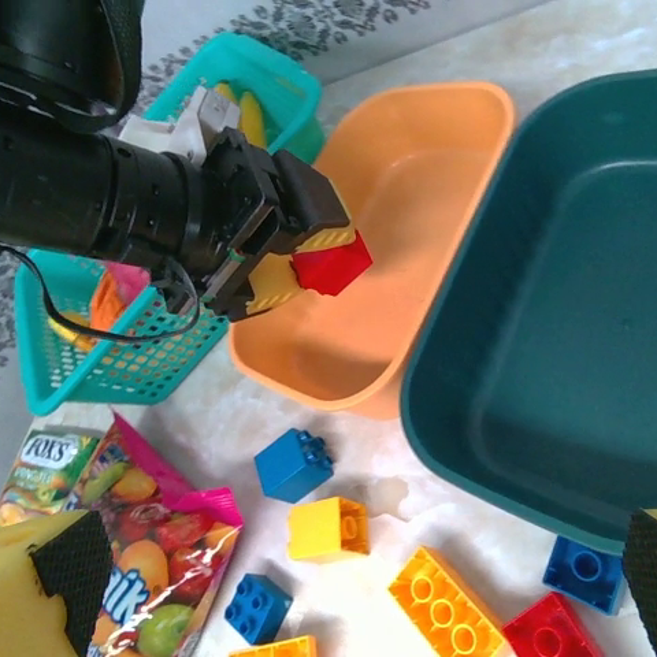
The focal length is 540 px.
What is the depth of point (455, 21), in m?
0.495
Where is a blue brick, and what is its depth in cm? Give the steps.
Position in the image: (294, 463)
Endpoints: (261, 488), (325, 443)
Span in pixels = sqrt((325 - 261)**2 + (488 - 443)**2) = 78 px
Physical span ~ 5.2 cm
Distance from the camera = focal length * physical span / span in pixels = 540 * 5.2 / 78 = 36.0 cm
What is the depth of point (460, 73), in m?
0.478
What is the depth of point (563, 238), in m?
0.348
